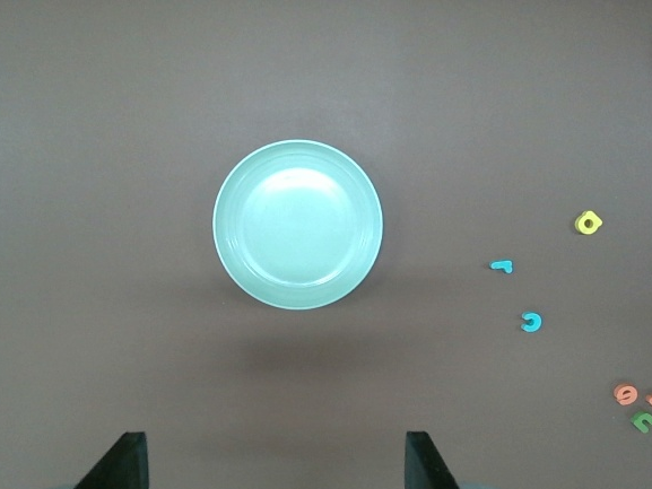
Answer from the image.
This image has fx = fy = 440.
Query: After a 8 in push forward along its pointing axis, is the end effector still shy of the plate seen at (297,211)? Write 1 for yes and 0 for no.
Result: 1
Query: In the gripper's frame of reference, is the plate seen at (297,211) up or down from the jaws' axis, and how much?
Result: 4.2 in up
